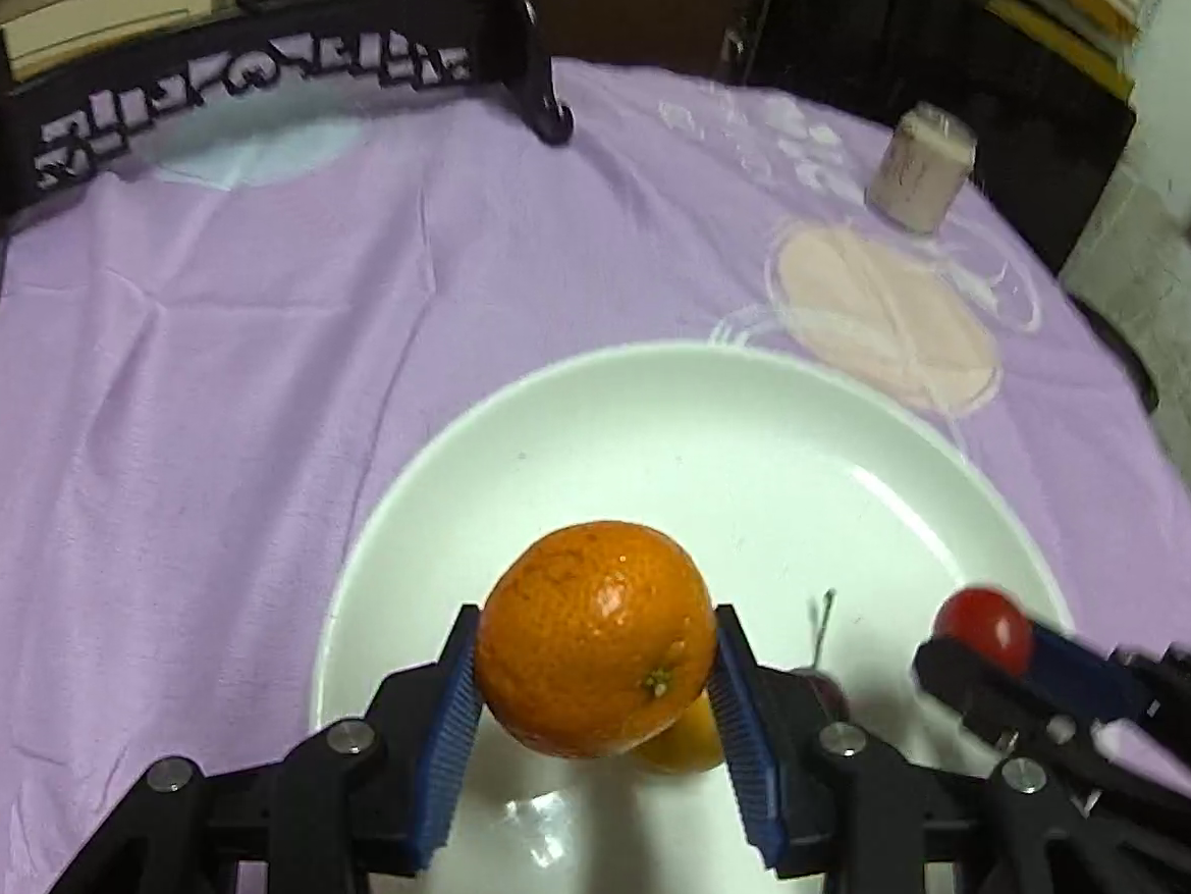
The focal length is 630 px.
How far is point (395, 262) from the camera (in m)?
0.27
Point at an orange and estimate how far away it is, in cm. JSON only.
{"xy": [596, 638], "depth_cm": 9.0}
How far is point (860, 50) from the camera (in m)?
1.80
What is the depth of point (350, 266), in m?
0.27
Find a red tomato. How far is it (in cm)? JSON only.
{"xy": [976, 615], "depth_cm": 13.8}
